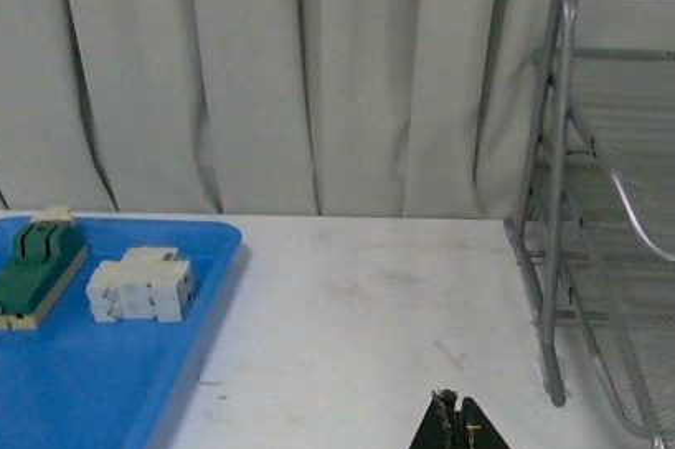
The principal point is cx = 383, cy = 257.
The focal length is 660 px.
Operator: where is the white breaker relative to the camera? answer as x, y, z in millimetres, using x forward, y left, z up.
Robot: (543, 202, -25)
